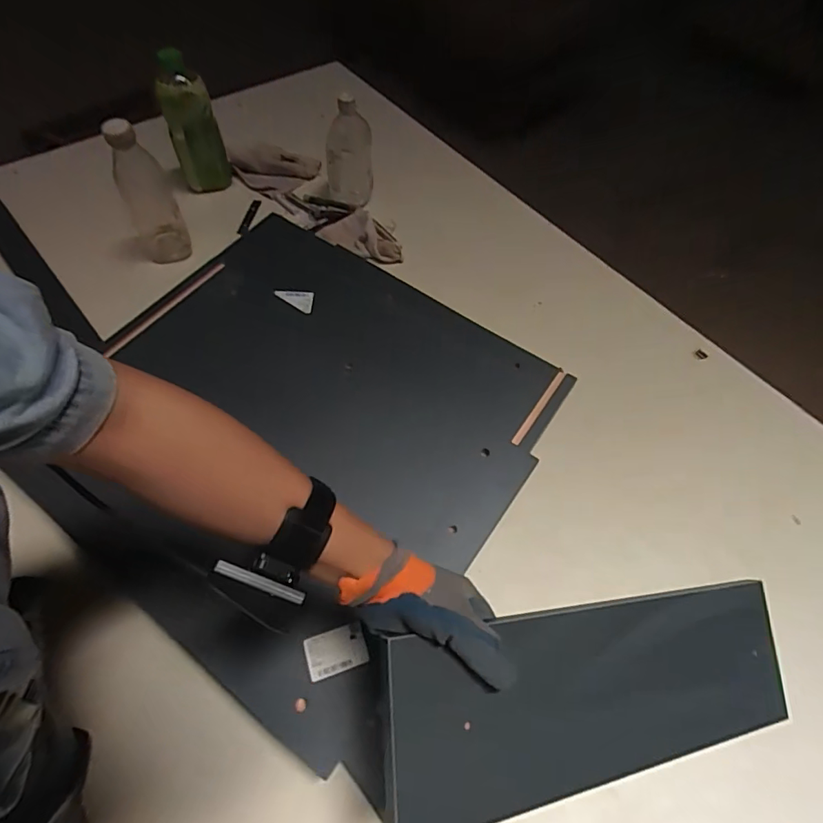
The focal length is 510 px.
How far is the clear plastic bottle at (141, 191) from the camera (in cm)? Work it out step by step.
Opposite edges: (116, 118), (174, 262)
True span ≈ 24.5 cm
Span in the image = √((174 - 116)² + (262 - 118)²) = 155 px
Distance = focal length · true span / span in the image = 510 · 24.5 / 155 = 80.6 cm
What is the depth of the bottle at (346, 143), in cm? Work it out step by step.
Opposite edges: (347, 93), (352, 208)
True span ≈ 20.3 cm
Span in the image = √((352 - 347)² + (208 - 93)²) = 115 px
Distance = focal length · true span / span in the image = 510 · 20.3 / 115 = 90.0 cm
